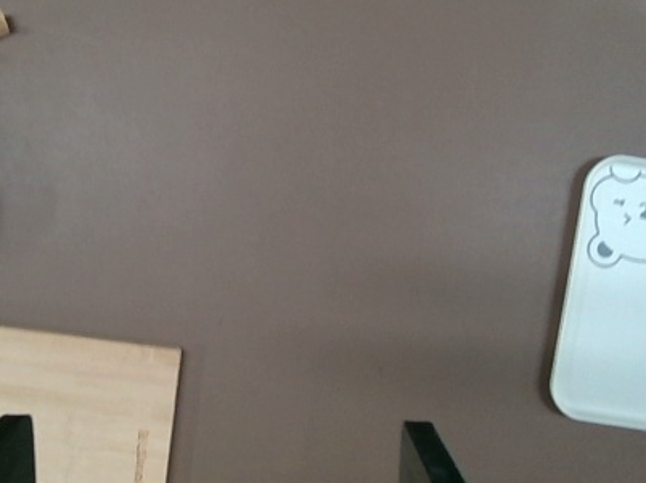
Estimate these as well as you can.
At what distance from the camera does the surface at (x=68, y=202) appear? A rough figure will do. Don't use digits. twenty-four inches
At what distance from the camera does the surface at (x=85, y=135) appear? A rough figure will do. Don't use digits. twenty-three inches
At what distance from the camera does the surface at (x=327, y=36) appear? A rough figure will do. Don't use digits. twenty-four inches
At what distance from the camera does the surface at (x=373, y=140) appear? A rough figure will do. Don't use digits. twenty-five inches
At what distance from the camera does the surface at (x=314, y=352) appear? A rough figure will do. Don't use digits. twenty-five inches
